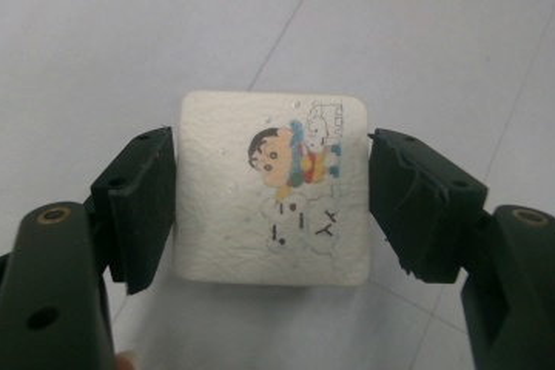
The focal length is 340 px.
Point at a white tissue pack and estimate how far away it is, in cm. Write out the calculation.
Position in the image: (273, 188)
Opposite edges: (176, 186), (369, 191)
Size in pixels = √((369 − 176)² + (191 − 186)²) = 193 px
Real size ≈ 5.4 cm
Depth = focal length × real size / size in pixels = 340 × 5.4 / 193 = 9.5 cm
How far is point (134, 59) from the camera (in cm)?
12.7
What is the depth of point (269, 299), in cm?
11.1
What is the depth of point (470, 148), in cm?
12.3
